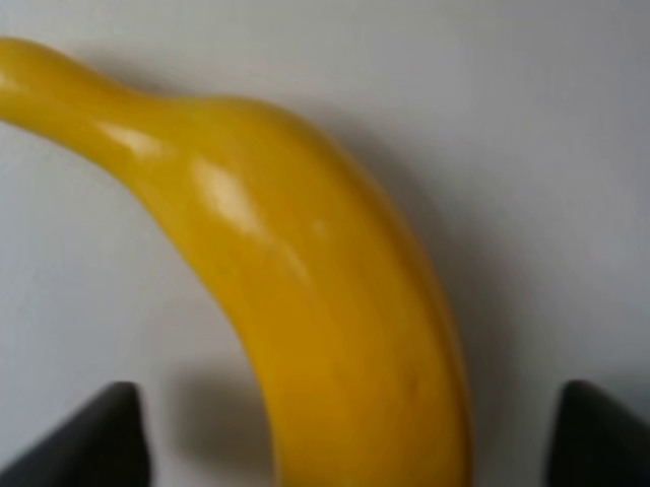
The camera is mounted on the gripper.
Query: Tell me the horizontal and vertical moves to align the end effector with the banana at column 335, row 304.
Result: 0.003 m left, then 0.032 m up
